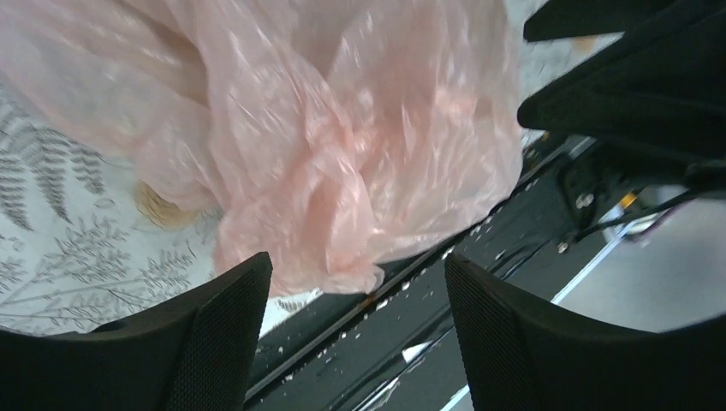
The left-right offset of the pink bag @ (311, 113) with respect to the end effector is 0.9 inches to the left.
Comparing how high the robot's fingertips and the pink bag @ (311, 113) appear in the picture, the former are lower.
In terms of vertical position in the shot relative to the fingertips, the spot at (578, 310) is further down.
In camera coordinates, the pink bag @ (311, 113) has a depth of 7.1 inches.
